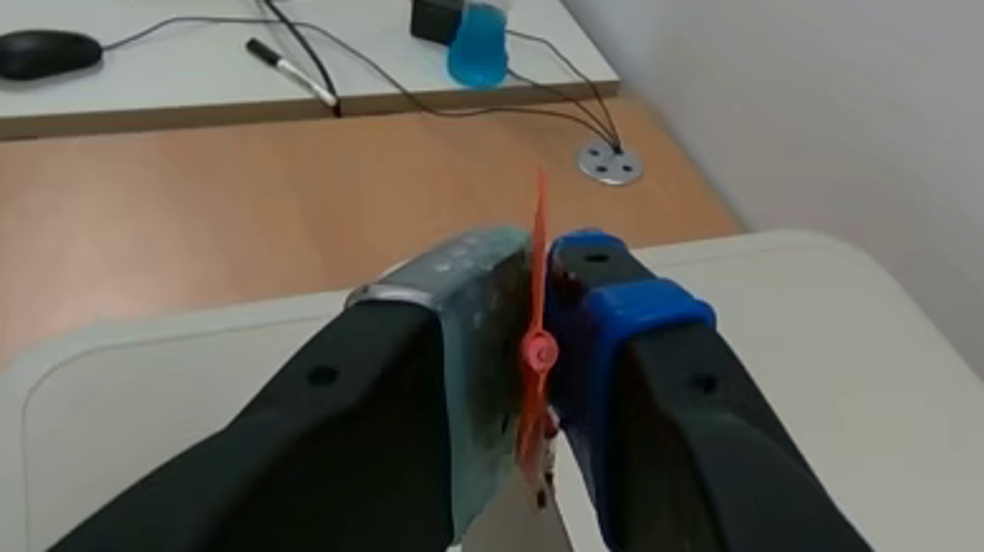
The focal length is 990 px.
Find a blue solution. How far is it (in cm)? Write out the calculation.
Location: (480, 61)
Edges: (478, 3), (478, 86)
Span in pixels = 86 - 3 = 83 px
Physical span ≈ 9.4 cm
Depth = focal length * physical span / span in pixels = 990 * 9.4 / 83 = 112.1 cm
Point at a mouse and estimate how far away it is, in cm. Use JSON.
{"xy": [31, 51], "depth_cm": 95.0}
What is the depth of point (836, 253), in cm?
69.5
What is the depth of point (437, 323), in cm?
10.2
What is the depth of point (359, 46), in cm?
113.2
